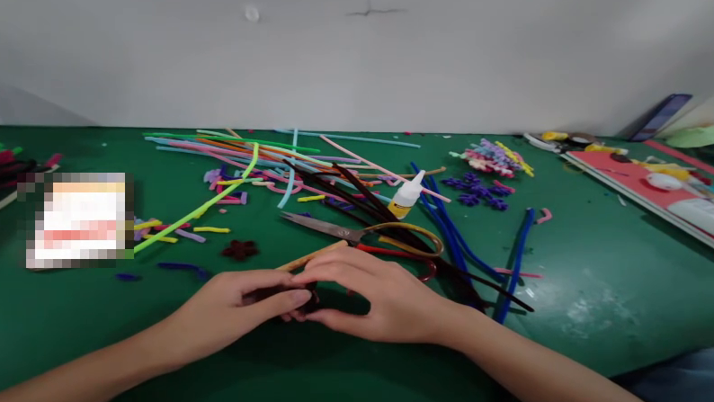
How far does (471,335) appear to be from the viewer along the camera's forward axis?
0.21 m

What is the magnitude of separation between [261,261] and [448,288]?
0.687 ft

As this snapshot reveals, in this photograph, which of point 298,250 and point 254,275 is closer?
point 254,275

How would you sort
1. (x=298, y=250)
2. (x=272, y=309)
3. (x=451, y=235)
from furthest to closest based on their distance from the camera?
1. (x=451, y=235)
2. (x=298, y=250)
3. (x=272, y=309)

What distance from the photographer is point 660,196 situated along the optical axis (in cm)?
59.6

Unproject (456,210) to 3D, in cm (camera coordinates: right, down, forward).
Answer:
(14.8, 2.0, 43.1)

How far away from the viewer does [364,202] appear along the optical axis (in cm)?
39.4

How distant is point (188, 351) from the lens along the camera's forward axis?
0.17m

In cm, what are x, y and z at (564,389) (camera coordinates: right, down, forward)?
(15.0, 18.2, 20.5)

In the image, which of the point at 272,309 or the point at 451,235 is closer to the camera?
the point at 272,309

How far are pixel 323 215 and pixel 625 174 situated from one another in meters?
0.68

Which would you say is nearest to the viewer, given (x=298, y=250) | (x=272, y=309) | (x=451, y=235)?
(x=272, y=309)

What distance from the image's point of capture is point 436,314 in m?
0.21

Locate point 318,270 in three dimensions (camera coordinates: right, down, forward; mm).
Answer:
(-29, 68, 201)

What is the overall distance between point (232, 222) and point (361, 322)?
0.22m

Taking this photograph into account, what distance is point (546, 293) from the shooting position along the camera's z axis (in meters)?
0.34

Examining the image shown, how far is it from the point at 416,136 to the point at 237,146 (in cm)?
39.0

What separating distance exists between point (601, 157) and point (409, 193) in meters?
0.61

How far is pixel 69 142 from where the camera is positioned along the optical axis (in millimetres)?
400

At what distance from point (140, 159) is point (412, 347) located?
1.547 feet

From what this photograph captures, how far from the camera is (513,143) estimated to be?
28.09 inches

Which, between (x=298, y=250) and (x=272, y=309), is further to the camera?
(x=298, y=250)

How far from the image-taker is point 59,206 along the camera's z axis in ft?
0.92
